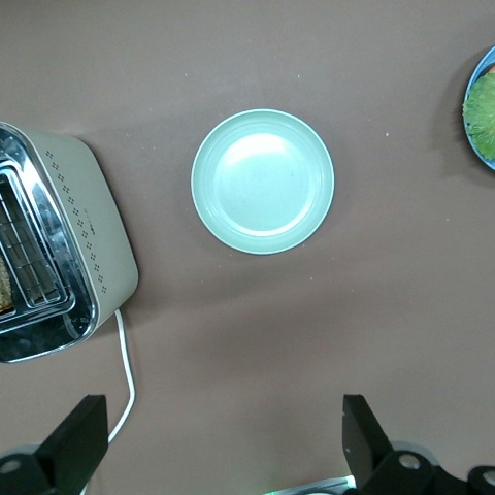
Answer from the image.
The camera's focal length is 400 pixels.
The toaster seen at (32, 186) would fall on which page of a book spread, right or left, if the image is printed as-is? left
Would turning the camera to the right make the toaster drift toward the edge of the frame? yes
